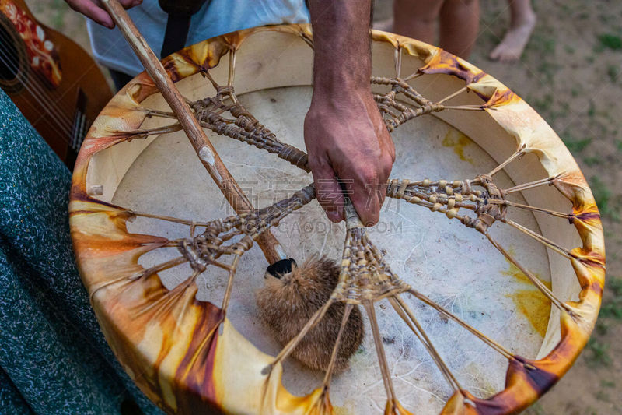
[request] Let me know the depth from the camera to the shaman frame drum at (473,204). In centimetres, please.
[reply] I'd say 60.6 cm.
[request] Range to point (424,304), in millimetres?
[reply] Roughly 610 mm.
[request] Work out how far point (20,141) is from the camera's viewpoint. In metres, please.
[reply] It's 0.579 m away.
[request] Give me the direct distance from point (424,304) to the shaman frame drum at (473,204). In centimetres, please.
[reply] Approximately 10.6 cm.
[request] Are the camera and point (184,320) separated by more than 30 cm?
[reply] yes
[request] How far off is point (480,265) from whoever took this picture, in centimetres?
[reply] It's roughly 63.4 cm from the lens.
